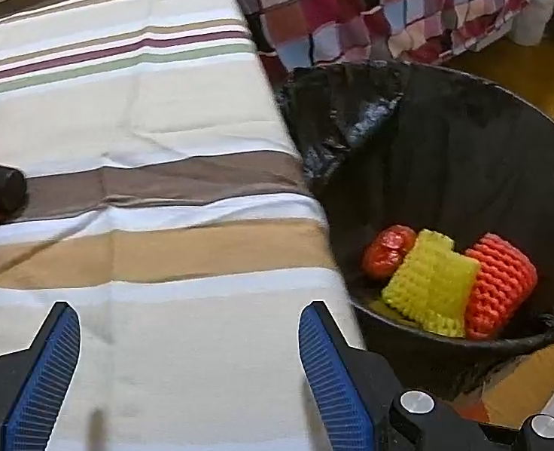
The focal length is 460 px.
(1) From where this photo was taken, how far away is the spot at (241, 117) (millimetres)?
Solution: ~214 mm.
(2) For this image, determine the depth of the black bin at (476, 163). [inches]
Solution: ~14.6 in.
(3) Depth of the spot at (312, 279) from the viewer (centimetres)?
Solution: ~15.5 cm.
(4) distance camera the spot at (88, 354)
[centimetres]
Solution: ~13.7 cm.
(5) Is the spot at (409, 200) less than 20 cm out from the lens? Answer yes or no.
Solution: No.
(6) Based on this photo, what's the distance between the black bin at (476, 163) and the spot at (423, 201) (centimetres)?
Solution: ~5.8 cm.
